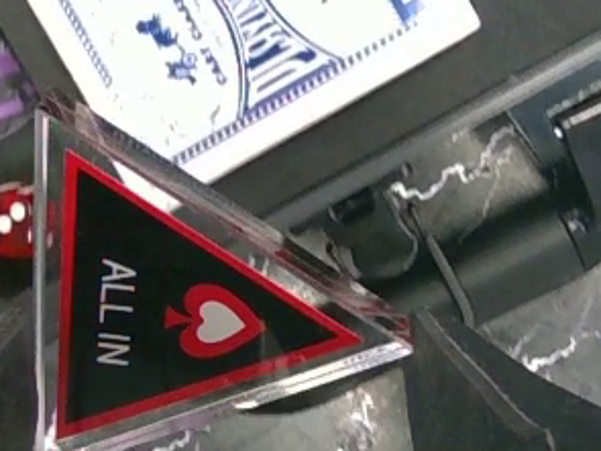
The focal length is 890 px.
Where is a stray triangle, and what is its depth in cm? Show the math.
Pixel: (202, 321)
Edges: (35, 284), (349, 281)
Span in the image = √((349 - 35)² + (284 - 281)²) = 314 px
True span ≈ 5.1 cm
Depth = focal length · true span / span in the image = 890 · 5.1 / 314 = 14.5 cm
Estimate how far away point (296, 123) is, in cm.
21.0
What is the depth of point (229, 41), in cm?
20.9
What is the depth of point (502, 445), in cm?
9.5
